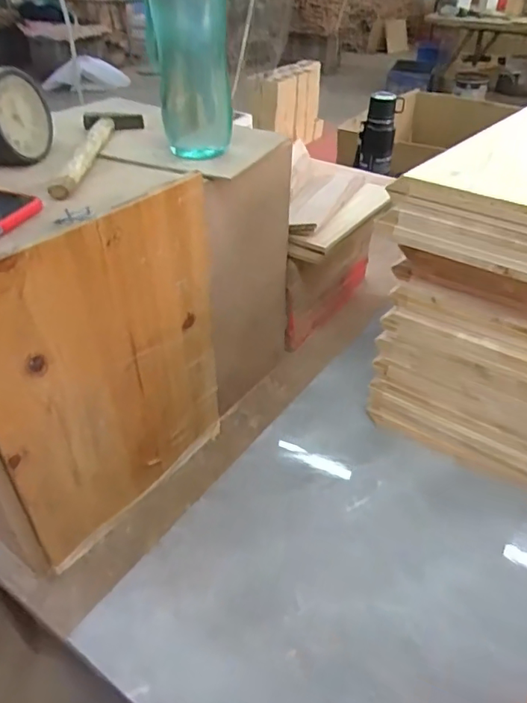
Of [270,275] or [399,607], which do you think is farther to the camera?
[270,275]

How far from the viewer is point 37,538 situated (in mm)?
548

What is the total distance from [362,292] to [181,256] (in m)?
0.600

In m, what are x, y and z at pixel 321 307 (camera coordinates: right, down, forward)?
(0.105, -0.081, 0.939)

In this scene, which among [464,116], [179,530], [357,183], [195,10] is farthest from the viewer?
[464,116]

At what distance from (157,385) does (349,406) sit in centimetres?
33.2

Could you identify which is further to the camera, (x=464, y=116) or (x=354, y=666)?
(x=464, y=116)

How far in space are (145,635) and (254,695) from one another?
0.121 meters

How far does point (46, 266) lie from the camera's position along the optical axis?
0.422 m

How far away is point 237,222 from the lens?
604 millimetres

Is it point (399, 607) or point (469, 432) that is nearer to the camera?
point (399, 607)

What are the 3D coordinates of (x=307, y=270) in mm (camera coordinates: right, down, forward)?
(71, -130, 829)

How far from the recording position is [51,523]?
0.551 metres

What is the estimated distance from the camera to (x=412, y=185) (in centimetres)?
53.3

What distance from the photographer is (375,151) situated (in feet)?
4.099

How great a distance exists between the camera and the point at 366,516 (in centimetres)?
62.6

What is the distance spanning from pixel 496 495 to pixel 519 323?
246mm

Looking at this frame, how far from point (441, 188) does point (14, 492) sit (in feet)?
1.686

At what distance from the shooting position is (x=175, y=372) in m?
0.615

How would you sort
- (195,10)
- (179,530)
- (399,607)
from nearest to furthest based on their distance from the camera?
(195,10), (399,607), (179,530)

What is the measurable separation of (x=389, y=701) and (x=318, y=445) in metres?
0.328

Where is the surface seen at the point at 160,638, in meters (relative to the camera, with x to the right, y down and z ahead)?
(-0.103, 0.288, 0.516)

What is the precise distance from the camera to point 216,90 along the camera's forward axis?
1.792 feet
